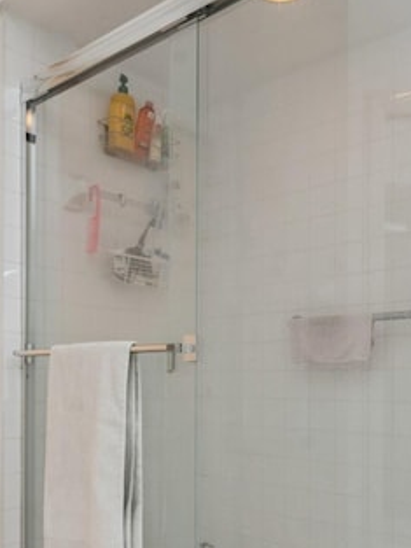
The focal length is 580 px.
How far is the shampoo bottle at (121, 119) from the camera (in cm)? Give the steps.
Edges: (123, 73), (119, 155)
Real size ≈ 24.7 cm
Size in pixels = √((123 - 119)² + (155 - 73)²) = 82 px
Depth = focal length × real size / size in pixels = 580 × 24.7 / 82 = 174.7 cm
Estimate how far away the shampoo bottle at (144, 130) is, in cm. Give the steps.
Edges: (149, 101), (140, 156)
Real size ≈ 16.4 cm
Size in pixels = √((149 - 140)² + (156 - 101)²) = 56 px
Depth = focal length × real size / size in pixels = 580 × 16.4 / 56 = 169.9 cm
